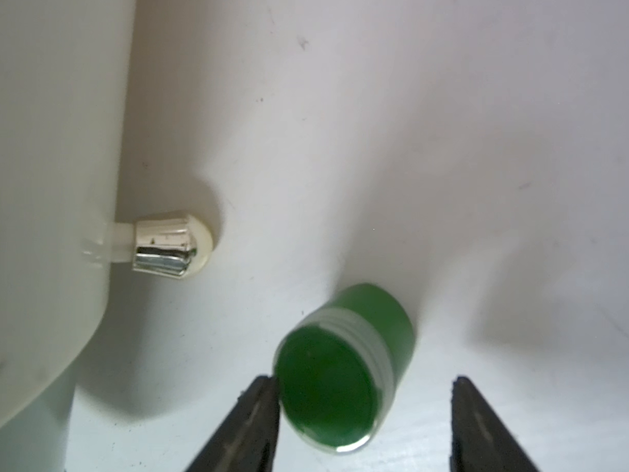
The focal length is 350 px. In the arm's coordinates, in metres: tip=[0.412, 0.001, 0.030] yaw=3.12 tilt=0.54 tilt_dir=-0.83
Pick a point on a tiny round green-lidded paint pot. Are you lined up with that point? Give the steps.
Tiny round green-lidded paint pot: pixel (341, 357)
Spot straight below the gripper: (359, 395)
Error right in the image ≈ -0.002 m
Error up in the image ≈ 0.013 m
Image right, in the arm's axes = (cos(yaw), sin(yaw)) = (cos(3.12), sin(3.12)) = (-1.000, 0.022)
Image up, in the arm's axes = (-sin(yaw), cos(yaw)) = (-0.022, -1.000)
Move = error right × image right + error up × image up = -0.002 × (-1.000, 0.022) + 0.013 × (-0.022, -1.000) = (0.002, -0.013) m
New position = tip + move = (0.412, 0.001) + (0.002, -0.013) = (0.414, -0.012) m
Distance to move = √(0.002² + (-0.013)²) = 0.013 m
Lined up (within 0.02 m)? 0.013 < 0.02, so yes
